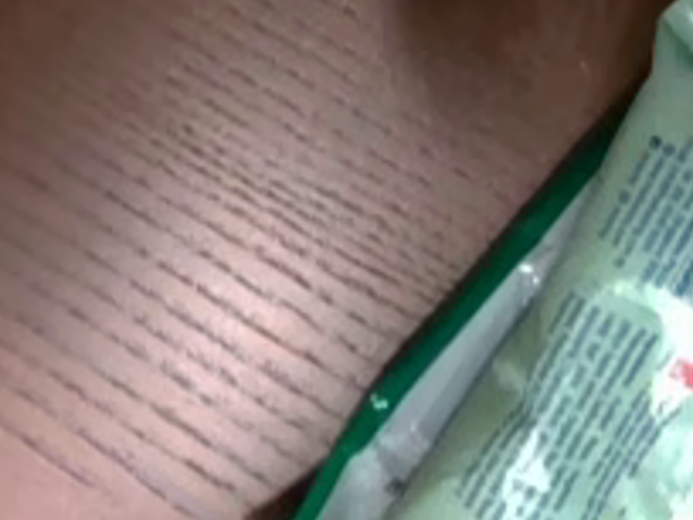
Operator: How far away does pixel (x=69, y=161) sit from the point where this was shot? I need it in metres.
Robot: 0.204 metres
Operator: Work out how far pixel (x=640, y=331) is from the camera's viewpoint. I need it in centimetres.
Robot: 16.2 centimetres
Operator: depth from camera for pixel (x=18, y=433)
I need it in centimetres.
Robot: 22.3 centimetres
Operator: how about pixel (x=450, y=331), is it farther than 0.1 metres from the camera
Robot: yes
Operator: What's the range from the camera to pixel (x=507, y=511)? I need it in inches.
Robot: 6.8 inches
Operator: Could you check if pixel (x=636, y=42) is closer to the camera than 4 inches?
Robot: no
